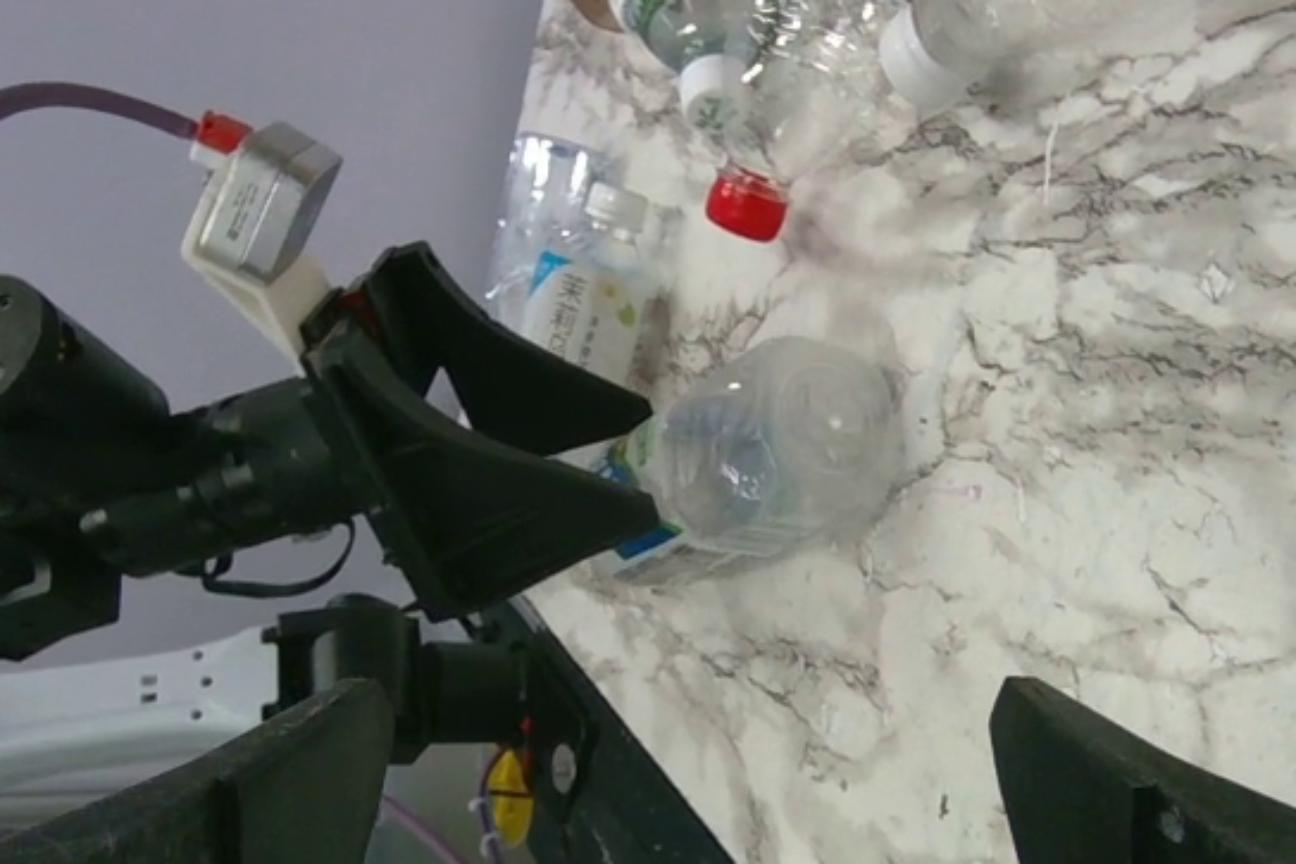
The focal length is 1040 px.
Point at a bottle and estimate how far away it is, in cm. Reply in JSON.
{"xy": [763, 462], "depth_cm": 37.1}
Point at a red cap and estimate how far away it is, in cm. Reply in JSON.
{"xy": [749, 203], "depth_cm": 41.2}
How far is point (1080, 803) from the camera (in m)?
0.113
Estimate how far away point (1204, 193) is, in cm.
28.3
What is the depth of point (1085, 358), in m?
0.313
